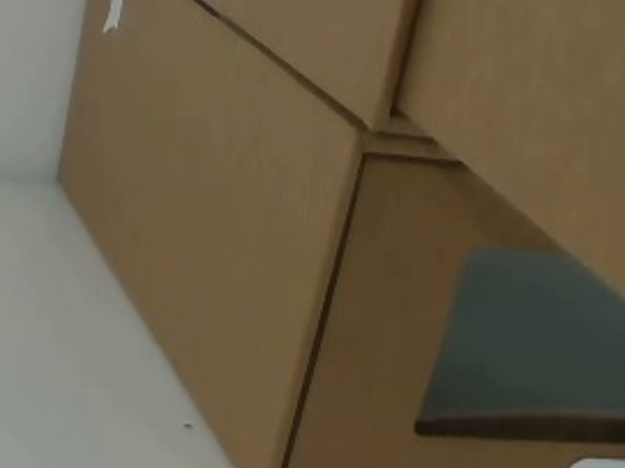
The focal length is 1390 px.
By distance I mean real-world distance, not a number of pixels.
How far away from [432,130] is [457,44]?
26 millimetres

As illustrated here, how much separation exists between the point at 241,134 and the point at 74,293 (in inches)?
4.84

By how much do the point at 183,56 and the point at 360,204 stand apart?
6.56 inches

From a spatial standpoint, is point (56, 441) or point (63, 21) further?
point (63, 21)

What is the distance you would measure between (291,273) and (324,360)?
3.2 centimetres

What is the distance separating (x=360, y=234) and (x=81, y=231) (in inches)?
10.07

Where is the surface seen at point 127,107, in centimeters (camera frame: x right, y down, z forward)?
(-8.5, -5.9, 64.6)

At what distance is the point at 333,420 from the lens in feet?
1.564

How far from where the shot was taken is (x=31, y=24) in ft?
2.306

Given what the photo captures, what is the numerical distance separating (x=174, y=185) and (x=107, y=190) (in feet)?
0.285

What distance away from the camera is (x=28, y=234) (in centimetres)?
65.8

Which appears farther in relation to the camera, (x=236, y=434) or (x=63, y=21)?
(x=63, y=21)

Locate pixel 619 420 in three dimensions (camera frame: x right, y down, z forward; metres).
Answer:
(0.113, 0.069, 0.525)

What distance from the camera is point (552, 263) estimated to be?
502 mm

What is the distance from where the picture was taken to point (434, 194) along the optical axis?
46.2 cm

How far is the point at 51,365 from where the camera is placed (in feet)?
1.736

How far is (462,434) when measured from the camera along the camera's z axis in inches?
19.79

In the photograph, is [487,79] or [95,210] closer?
[487,79]

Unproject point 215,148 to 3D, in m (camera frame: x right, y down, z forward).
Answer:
(-0.038, -0.033, 0.549)

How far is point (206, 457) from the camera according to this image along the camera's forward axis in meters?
0.491

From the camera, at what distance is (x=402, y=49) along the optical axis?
1.452 ft
